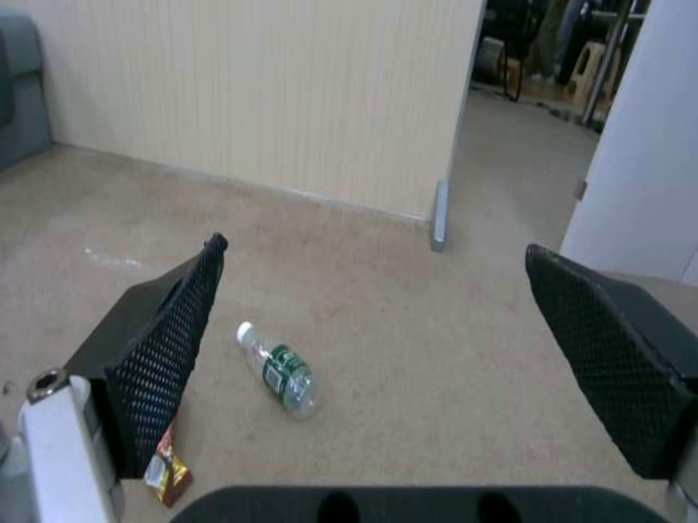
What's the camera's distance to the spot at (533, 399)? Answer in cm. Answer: Roughly 66cm.
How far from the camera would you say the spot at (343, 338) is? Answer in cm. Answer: Roughly 71cm.
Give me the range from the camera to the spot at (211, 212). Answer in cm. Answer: Roughly 98cm.
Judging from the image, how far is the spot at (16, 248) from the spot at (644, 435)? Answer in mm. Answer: Roughly 1035mm.
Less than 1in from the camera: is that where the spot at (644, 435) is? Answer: No.
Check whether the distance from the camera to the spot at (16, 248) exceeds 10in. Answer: Yes.
